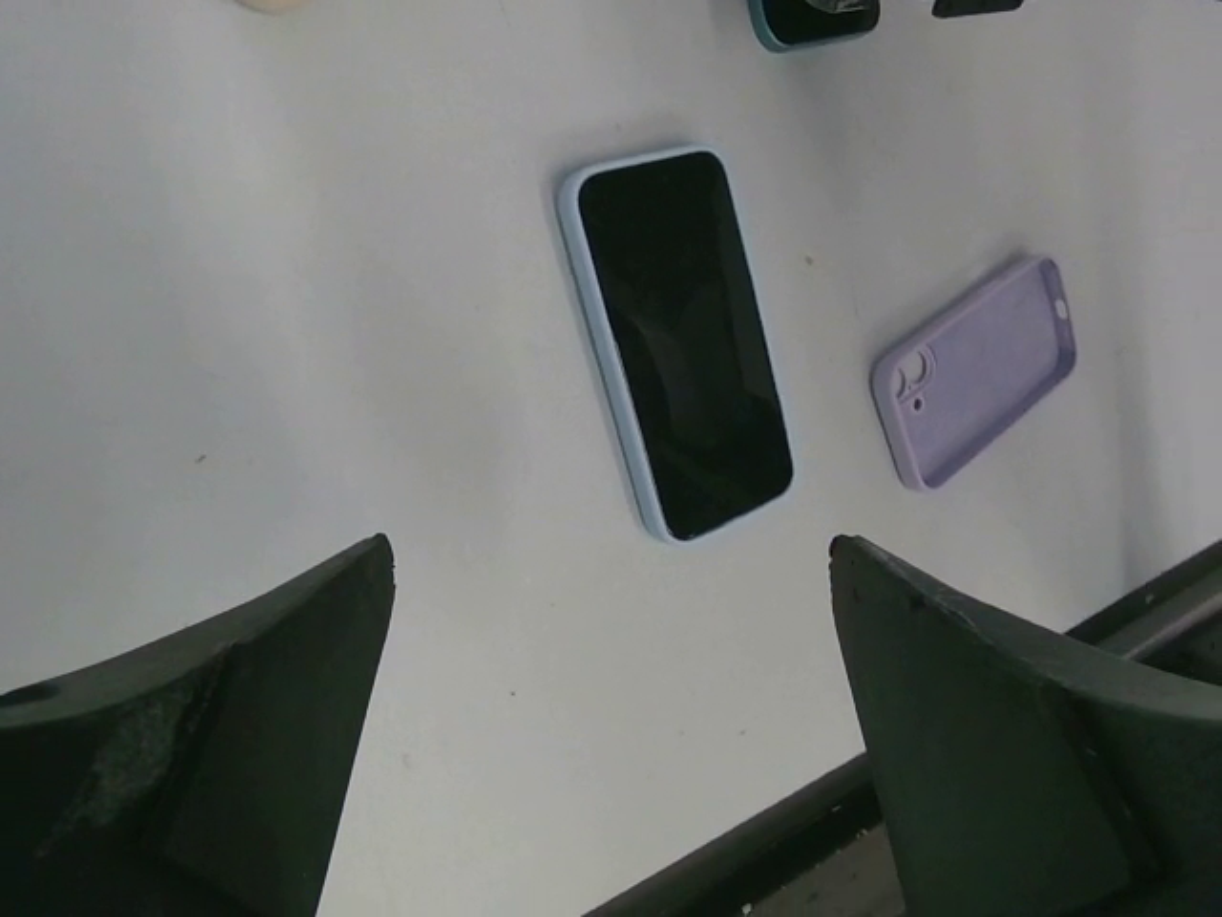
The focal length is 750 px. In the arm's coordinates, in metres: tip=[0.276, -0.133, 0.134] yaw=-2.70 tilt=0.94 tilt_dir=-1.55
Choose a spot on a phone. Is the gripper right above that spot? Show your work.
Phone: pixel (652, 230)
Spot straight below the gripper: (436, 499)
Gap right in the picture: about 0.081 m
Gap up in the picture: about 0.099 m
Picture right, in the arm's axes = (cos(yaw), sin(yaw)) = (cos(-2.70), sin(-2.70)) = (-0.904, -0.427)
Picture up, in the arm's axes = (-sin(yaw), cos(yaw)) = (0.427, -0.904)
Move = gap right * picture right + gap up * picture up = 0.081 * (-0.904, -0.427) + 0.099 * (0.427, -0.904) = (-0.031, -0.124) m
Target = tip + move = (0.276, -0.133) + (-0.031, -0.124) = (0.245, -0.257) m
Length of the move = sqrt((-0.031)^2 + (-0.124)^2) = 0.128 m
Lined up (within 0.02 m)? 0.128 >= 0.02, so no
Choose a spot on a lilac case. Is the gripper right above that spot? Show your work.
Lilac case: pixel (951, 386)
Spot straight below the gripper: (436, 499)
Gap right in the picture: about 0.273 m
Gap up in the picture: about 0.044 m
Picture right, in the arm's axes = (cos(yaw), sin(yaw)) = (cos(-2.70), sin(-2.70)) = (-0.904, -0.427)
Picture up, in the arm's axes = (-sin(yaw), cos(yaw)) = (0.427, -0.904)
Move = gap right * picture right + gap up * picture up = 0.273 * (-0.904, -0.427) + 0.044 * (0.427, -0.904) = (-0.228, -0.156) m
Target = tip + move = (0.276, -0.133) + (-0.228, -0.156) = (0.048, -0.289) m
Length of the move = sqrt((-0.228)^2 + (-0.156)^2) = 0.276 m
Lined up (within 0.02 m)? 0.276 >= 0.02, so no
